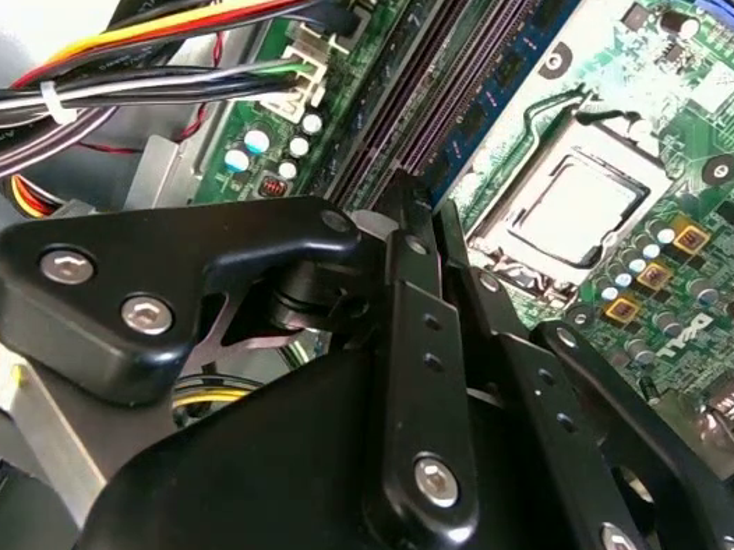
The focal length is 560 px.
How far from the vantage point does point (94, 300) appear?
0.236 feet

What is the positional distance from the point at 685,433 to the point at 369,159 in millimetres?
196

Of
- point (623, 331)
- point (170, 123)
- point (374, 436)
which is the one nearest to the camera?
point (374, 436)

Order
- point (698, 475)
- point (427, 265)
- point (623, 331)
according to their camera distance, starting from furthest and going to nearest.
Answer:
point (623, 331) → point (427, 265) → point (698, 475)

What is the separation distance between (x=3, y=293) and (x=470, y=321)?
0.270 ft

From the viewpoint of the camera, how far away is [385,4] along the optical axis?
15.7 cm

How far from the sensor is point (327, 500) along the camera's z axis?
6.6cm

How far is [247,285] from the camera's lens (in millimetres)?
101

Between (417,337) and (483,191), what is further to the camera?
(483,191)

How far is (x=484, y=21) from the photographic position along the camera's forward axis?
156 mm

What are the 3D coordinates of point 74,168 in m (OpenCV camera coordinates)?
(-0.106, -0.039, 0.199)

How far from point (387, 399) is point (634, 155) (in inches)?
5.70

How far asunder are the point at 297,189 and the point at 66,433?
12.5 cm

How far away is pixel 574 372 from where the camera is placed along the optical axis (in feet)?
0.377

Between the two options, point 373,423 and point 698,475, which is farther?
point 698,475

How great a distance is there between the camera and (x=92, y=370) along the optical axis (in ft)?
0.231

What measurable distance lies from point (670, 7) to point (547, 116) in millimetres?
46

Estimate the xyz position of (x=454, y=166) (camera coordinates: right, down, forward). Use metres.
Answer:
(0.026, -0.032, 0.163)

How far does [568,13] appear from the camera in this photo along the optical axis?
140 millimetres

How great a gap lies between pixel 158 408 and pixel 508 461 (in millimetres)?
51

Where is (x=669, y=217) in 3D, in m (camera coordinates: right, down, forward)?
(0.109, -0.021, 0.195)

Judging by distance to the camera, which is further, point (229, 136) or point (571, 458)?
point (229, 136)

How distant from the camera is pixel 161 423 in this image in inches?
2.89
